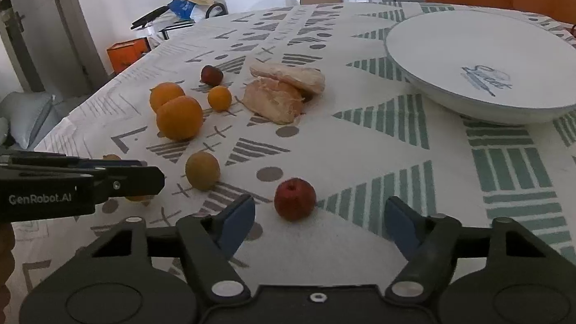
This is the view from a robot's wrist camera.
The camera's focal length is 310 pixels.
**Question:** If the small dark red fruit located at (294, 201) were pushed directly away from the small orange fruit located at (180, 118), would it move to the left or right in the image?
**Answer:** right

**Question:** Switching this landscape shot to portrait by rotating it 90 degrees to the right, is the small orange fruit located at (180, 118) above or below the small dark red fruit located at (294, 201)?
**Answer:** above

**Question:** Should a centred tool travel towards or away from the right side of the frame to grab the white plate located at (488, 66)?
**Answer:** towards

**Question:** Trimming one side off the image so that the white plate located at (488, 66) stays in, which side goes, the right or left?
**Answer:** left

